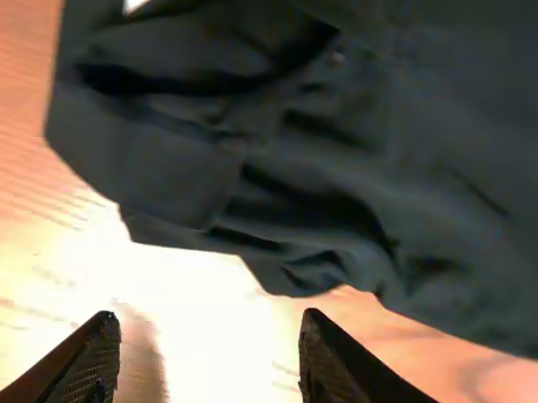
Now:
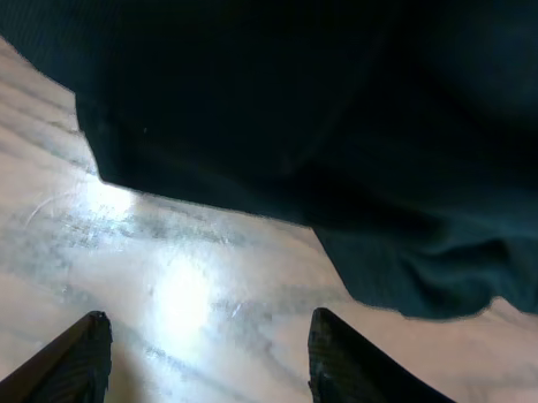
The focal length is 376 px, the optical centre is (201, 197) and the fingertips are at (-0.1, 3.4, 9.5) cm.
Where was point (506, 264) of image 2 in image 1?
[336, 263]
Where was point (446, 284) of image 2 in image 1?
[301, 277]
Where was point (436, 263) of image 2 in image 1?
[294, 266]
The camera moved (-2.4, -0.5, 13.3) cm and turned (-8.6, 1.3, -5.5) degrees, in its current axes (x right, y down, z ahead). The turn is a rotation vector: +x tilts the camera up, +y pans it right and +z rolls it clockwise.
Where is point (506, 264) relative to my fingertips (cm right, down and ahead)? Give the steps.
Same point in image 1: (336, 263)
Lens distortion: small
With the camera's turn undone = (336, 263) rotated by (8.6, -1.3, 5.5) degrees = (320, 218)
Disparity in x = 320 - 506 = -186 px
Pixels from centre = 320 - 201 = 119 px
Depth = (focal length * move right - pixels from centre * move ahead) / disparity = (376 * (-2.4) - 119 * 13.3) / (-186) = (-902.4 - 1582.7) / (-186) = -2485.1 / (-186) = 13.4 cm
Right of the camera: about 11.1 cm
Down from the camera: about 2.4 cm
From the fingertips = (right, down, depth) - fingertips = (11.1, 2.4, 13.4) - (-0.1, 3.4, 9.5) = (11.2, -1.0, 3.9) cm
If I closed now, would that point be between the fingertips? no
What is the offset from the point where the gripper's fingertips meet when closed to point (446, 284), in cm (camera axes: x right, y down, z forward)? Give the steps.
Same point in image 1: (301, 277)
Lens distortion: small
With the camera's turn undone = (301, 277) rotated by (8.6, -1.3, 5.5) degrees = (285, 228)
Disparity in x = 285 - 446 = -161 px
Pixels from centre = 285 - 201 = 84 px
Depth = (focal length * move right - pixels from centre * move ahead) / disparity = (376 * (-2.4) - 84 * 13.3) / (-161) = (-902.4 - 1117.2) / (-161) = -2019.6 / (-161) = 12.5 cm
Right of the camera: about 8.3 cm
Down from the camera: about 2.9 cm
From the fingertips = (right, down, depth) - fingertips = (8.3, 2.9, 12.5) - (-0.1, 3.4, 9.5) = (8.4, -0.5, 3.0) cm
If I closed now, would that point be between the fingertips? no
